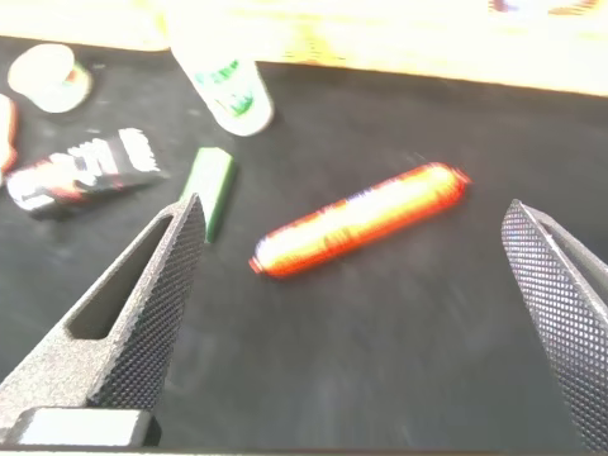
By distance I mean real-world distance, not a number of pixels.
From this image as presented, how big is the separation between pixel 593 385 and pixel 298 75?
14.99 inches

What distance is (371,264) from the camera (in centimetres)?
32.4

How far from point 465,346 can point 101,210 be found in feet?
1.16

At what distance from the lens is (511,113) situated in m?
0.34

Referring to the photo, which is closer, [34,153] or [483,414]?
[483,414]

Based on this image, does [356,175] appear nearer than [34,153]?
Yes

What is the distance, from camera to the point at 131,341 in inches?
3.40

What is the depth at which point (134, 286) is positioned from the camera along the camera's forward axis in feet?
0.34

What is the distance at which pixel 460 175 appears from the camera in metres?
0.33

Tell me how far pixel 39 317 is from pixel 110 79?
269mm

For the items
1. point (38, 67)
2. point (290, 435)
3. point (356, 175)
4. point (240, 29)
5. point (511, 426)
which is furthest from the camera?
point (38, 67)

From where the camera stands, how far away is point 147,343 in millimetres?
93

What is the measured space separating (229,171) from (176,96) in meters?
0.13

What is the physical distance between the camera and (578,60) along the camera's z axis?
11.95 inches

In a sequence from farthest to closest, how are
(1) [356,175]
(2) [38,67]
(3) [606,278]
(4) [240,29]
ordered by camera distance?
1. (2) [38,67]
2. (4) [240,29]
3. (1) [356,175]
4. (3) [606,278]

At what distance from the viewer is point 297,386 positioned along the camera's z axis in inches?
12.09

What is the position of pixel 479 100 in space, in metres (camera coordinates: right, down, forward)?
(0.151, -0.110, 0.348)

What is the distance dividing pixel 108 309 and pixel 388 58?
0.34 m

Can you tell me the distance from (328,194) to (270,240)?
0.07 meters

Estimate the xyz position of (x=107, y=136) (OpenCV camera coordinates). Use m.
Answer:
(-0.209, -0.098, 0.448)

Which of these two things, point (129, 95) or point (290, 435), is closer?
point (290, 435)

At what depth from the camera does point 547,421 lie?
0.26 meters

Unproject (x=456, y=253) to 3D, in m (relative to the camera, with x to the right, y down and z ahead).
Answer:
(0.117, 0.020, 0.308)
